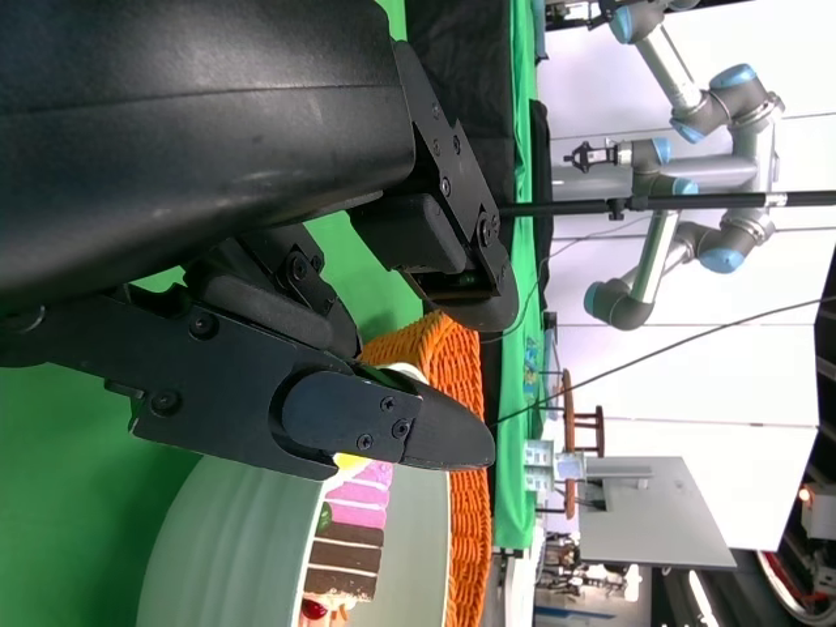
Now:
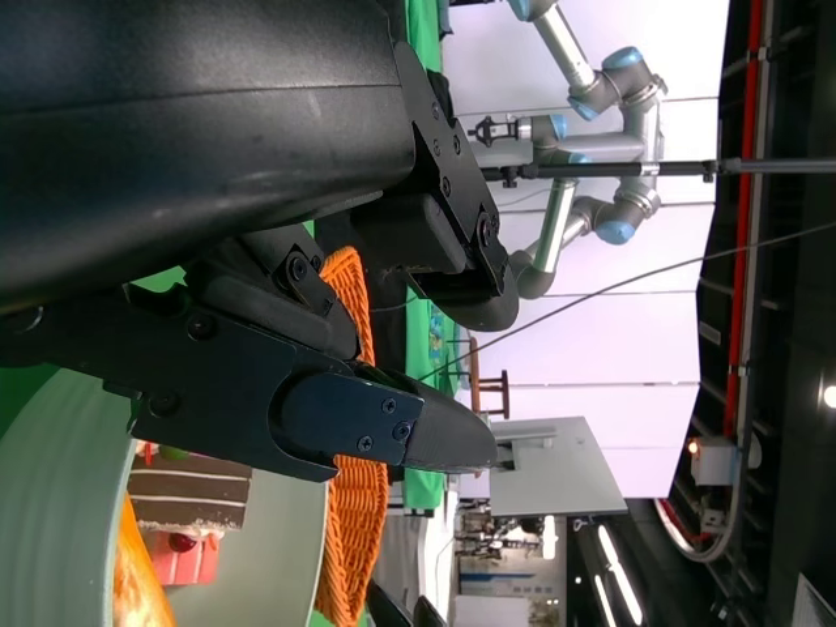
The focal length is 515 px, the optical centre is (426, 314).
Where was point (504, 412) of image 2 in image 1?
[599, 449]
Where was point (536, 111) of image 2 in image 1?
[636, 134]
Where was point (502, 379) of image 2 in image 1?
[596, 415]
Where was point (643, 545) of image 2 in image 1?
[742, 598]
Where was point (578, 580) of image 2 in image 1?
[663, 626]
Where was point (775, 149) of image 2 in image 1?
out of view
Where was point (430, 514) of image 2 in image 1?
[519, 554]
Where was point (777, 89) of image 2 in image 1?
out of view
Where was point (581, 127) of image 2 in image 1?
[686, 150]
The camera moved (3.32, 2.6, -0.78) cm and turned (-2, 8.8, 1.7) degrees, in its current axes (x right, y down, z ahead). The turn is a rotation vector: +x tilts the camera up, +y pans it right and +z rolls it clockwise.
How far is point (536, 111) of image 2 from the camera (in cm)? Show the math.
Match in image 1: (636, 134)
Lens distortion: small
With the camera's turn undone = (636, 134) rotated by (2, -8.8, -1.7) degrees = (545, 118)
Parallax in x = 545 - 536 = 9 px, too small to triangulate
Depth by eye ≈ 201.6 cm
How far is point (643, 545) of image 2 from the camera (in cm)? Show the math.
Match in image 1: (742, 598)
Lens distortion: small
With the camera's turn undone = (742, 598) rotated by (2, -8.8, -1.7) degrees = (645, 547)
Parallax in x = 645 - 643 = 2 px, too small to triangulate
Depth by eye ≈ 596.1 cm
